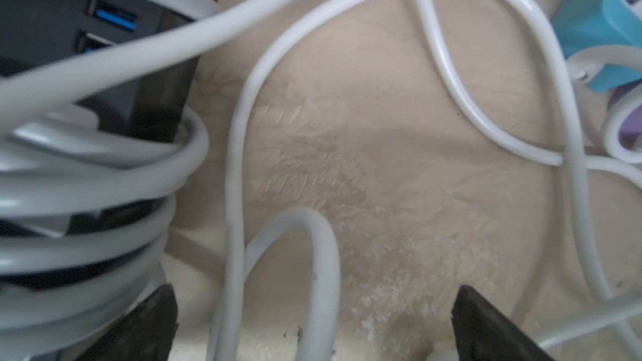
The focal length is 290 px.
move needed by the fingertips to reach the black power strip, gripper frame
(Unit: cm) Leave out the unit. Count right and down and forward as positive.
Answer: [-7.3, -8.3, 1.6]
